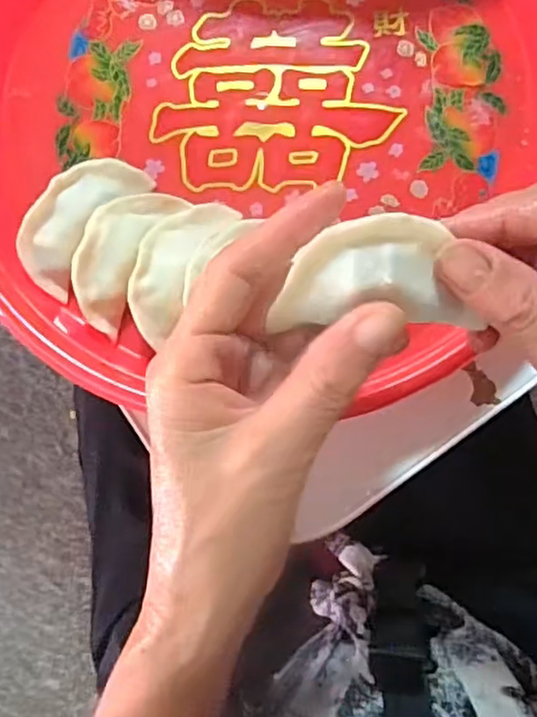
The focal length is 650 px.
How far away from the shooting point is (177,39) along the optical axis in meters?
0.336

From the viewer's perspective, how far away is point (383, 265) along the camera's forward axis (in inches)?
8.10

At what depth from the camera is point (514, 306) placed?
19.9 cm

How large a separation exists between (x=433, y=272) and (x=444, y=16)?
0.196 metres

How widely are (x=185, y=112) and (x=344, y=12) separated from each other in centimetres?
9.9

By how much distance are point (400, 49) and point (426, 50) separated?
13 millimetres

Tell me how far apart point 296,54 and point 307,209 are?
16.0 centimetres

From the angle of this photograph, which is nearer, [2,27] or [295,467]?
[295,467]

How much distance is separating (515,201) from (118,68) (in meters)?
0.231

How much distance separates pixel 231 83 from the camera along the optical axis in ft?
1.090

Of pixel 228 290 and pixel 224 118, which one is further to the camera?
pixel 224 118

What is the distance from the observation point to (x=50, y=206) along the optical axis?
31.2cm

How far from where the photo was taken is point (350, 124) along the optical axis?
1.072 ft

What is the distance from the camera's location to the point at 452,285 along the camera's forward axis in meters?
0.208

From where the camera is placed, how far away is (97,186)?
316mm

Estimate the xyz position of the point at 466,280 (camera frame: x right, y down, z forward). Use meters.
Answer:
(0.063, -0.025, 0.205)

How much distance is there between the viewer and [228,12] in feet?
1.101

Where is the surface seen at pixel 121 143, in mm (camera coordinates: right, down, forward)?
(-76, -112, 333)

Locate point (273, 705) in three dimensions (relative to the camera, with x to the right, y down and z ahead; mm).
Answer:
(3, 179, 348)

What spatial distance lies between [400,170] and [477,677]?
253mm

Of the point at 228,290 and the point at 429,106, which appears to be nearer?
the point at 228,290
